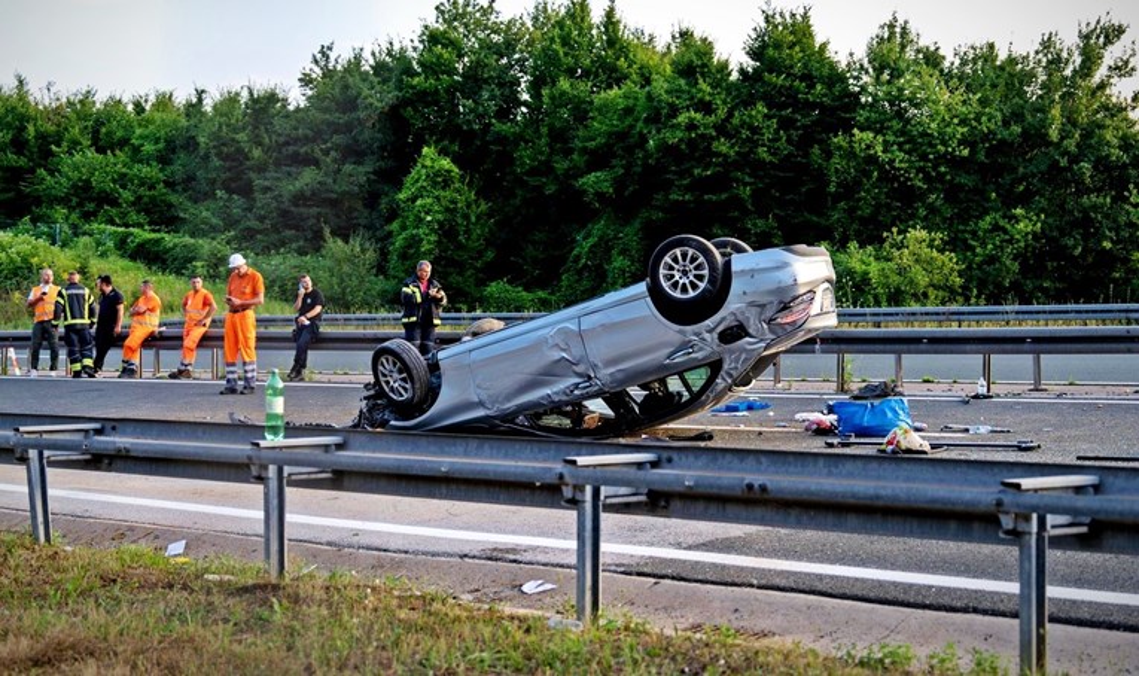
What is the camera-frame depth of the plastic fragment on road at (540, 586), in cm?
674.2
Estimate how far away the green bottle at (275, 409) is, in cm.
802.3
